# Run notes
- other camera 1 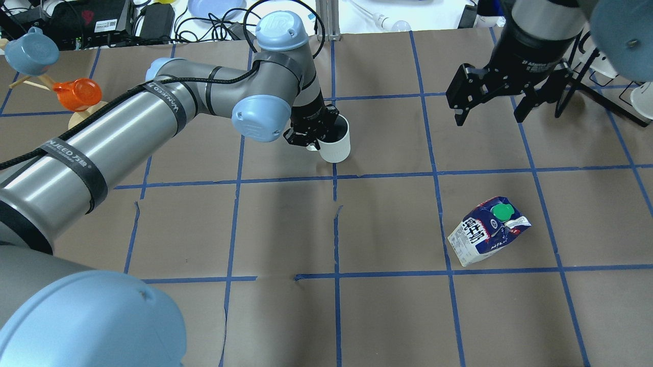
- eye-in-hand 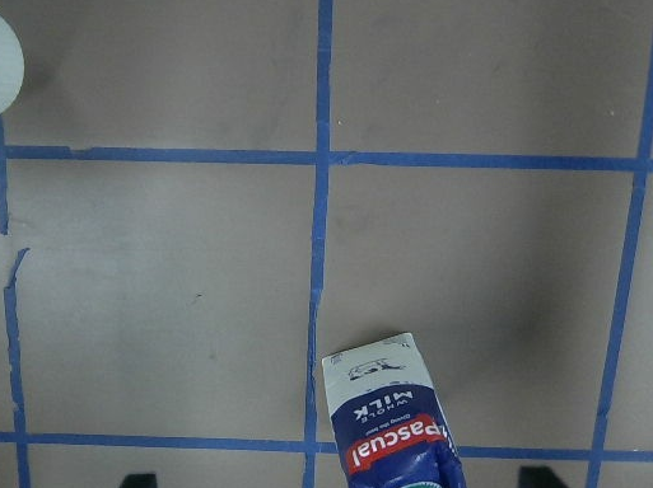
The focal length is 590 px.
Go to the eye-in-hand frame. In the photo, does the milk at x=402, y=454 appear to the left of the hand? No.
